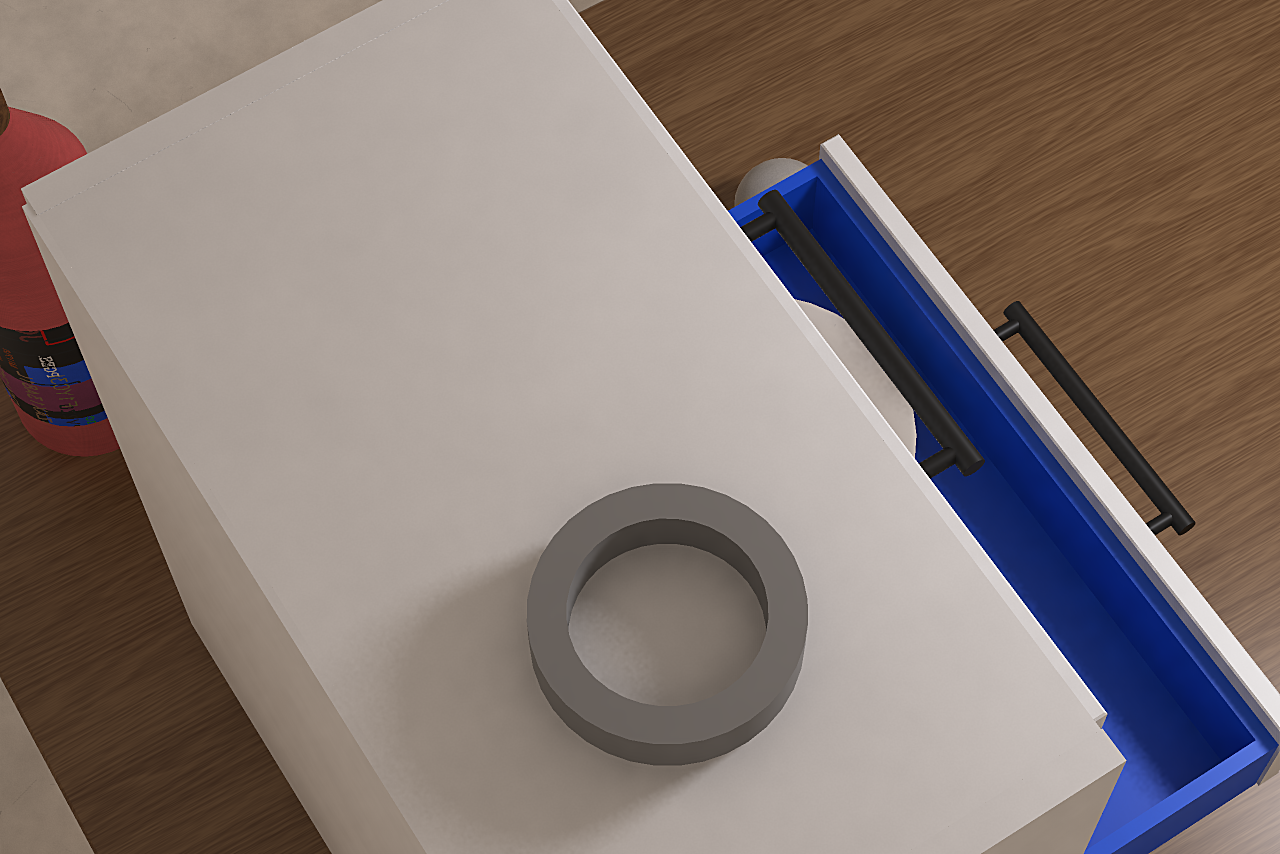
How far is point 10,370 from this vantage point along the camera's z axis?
1.521m

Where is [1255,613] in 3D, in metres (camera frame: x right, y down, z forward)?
(0.347, 0.105, 1.558)

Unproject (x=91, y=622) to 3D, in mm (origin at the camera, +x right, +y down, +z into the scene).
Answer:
(-310, 110, 1560)

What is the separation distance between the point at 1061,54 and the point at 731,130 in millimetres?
214

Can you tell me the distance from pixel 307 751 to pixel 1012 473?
415 millimetres

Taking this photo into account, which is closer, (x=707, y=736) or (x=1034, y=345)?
(x=707, y=736)

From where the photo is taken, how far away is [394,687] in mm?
1050

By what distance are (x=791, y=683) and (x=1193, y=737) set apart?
44.4 centimetres

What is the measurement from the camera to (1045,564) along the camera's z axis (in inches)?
57.30

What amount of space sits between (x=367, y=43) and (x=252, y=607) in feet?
0.803

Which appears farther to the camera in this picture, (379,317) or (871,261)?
(871,261)

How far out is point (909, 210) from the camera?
167.5cm

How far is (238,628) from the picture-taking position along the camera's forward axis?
127.1cm

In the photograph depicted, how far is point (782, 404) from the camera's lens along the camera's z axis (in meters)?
1.102

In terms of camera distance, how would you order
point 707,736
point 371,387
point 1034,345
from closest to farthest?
point 707,736 → point 371,387 → point 1034,345

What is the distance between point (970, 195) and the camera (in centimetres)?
167.9

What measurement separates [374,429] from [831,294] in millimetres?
212

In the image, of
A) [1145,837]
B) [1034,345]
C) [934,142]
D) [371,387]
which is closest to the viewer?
[371,387]

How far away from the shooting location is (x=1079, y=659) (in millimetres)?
1432

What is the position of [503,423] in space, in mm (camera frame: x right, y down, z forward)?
(-54, -1, 1099)

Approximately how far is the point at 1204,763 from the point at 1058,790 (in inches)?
15.76

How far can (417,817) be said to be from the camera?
102.8 cm

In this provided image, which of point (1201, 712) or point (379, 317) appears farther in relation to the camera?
point (1201, 712)
